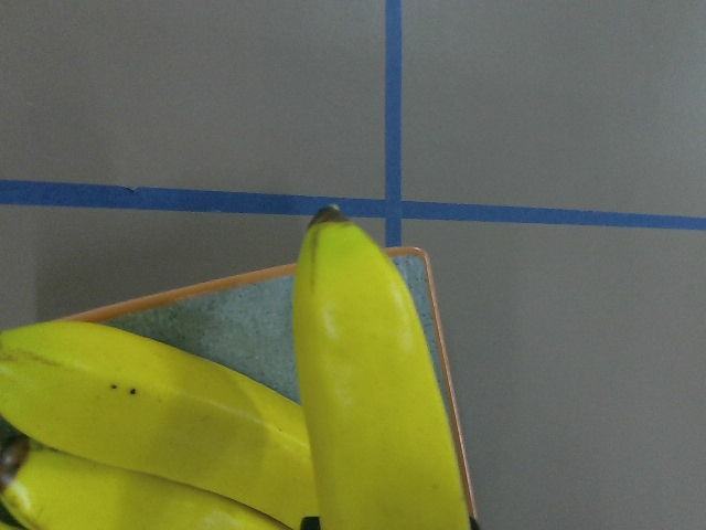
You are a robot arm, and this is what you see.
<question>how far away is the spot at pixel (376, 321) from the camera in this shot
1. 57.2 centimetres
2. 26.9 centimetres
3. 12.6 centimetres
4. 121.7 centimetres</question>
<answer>3.</answer>
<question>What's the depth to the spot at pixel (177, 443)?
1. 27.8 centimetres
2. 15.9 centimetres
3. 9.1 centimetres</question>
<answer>2.</answer>
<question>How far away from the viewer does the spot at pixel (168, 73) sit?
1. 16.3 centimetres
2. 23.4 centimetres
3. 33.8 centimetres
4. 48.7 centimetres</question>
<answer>2.</answer>
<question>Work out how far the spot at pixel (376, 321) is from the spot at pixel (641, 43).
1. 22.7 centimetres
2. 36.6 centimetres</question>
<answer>2.</answer>
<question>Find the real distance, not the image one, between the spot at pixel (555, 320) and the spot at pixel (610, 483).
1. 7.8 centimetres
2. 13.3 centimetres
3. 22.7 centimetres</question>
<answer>2.</answer>
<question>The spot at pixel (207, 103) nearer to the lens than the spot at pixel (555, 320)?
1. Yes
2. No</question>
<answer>1.</answer>
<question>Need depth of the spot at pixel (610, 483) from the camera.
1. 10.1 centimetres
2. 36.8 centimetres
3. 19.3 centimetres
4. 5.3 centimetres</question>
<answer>2.</answer>
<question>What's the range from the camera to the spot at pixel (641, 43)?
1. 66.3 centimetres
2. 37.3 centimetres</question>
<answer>2.</answer>
